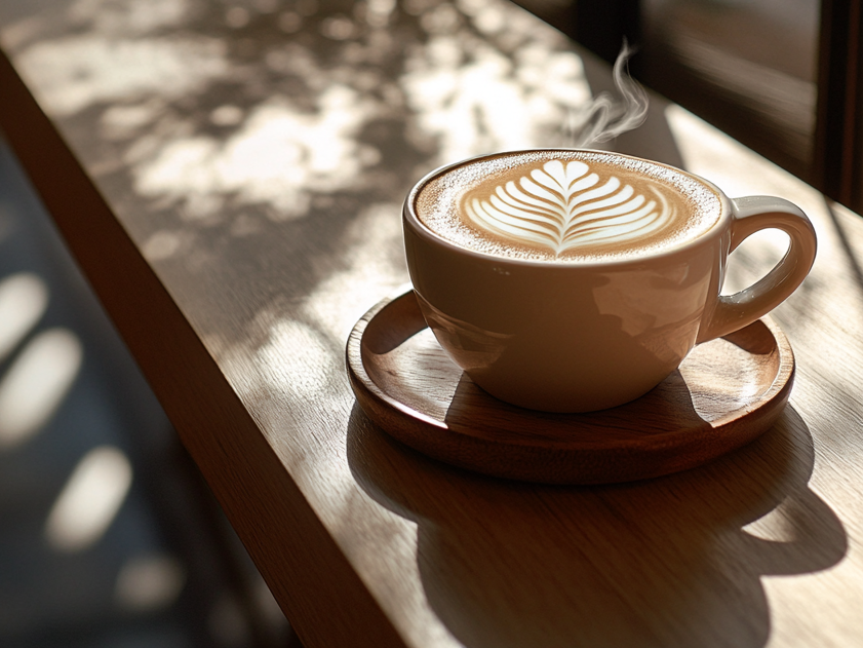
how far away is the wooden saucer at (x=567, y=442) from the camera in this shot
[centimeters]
approximately 56.8 cm
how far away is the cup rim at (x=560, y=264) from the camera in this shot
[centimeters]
approximately 55.0 cm
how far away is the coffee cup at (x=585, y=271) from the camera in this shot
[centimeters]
approximately 55.0 cm
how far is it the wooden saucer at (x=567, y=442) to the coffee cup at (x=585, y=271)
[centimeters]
approximately 5.9 cm
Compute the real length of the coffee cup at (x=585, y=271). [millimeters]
approximately 129 mm
